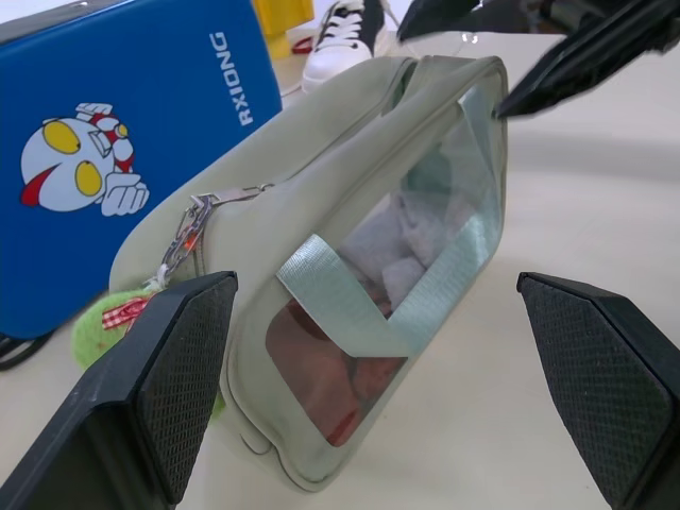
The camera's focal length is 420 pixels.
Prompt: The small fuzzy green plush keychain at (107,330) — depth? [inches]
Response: Around 6.4 in

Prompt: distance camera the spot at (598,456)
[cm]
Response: Around 7.2 cm

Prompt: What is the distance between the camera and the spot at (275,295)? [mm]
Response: Around 156 mm

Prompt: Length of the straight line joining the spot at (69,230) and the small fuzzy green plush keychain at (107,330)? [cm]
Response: Around 20.1 cm

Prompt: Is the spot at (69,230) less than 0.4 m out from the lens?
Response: Yes

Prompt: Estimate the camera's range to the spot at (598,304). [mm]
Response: Around 75 mm

